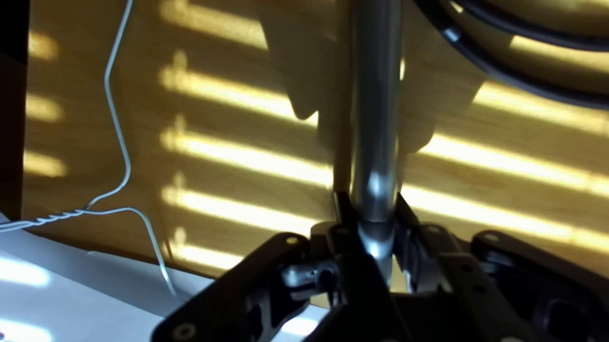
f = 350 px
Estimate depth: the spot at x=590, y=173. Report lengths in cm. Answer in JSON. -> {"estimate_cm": 17.5}
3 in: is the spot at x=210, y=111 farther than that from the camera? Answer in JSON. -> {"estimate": true}
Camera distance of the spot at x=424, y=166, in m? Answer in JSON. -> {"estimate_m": 0.175}
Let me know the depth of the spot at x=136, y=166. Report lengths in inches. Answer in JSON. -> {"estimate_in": 6.8}
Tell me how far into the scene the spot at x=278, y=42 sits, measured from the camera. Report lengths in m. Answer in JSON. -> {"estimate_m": 0.162}
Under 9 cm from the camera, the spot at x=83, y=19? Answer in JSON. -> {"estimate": false}
